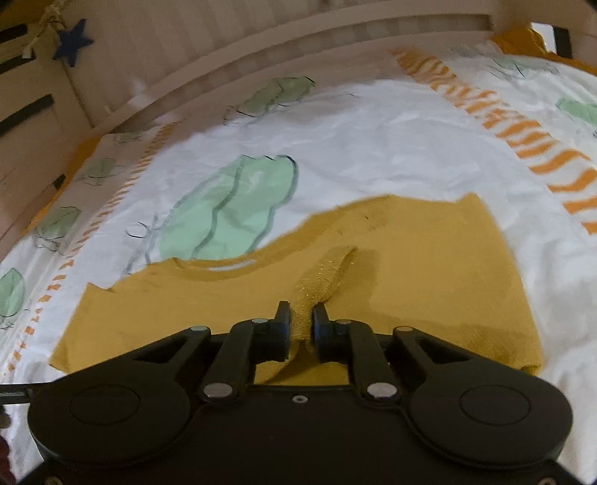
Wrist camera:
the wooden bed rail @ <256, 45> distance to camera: 76 cm.
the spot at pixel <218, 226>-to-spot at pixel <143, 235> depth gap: 9 cm.
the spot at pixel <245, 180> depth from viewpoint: 38 cm.
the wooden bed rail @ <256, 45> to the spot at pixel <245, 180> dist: 71 cm.
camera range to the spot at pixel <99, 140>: 87 cm.
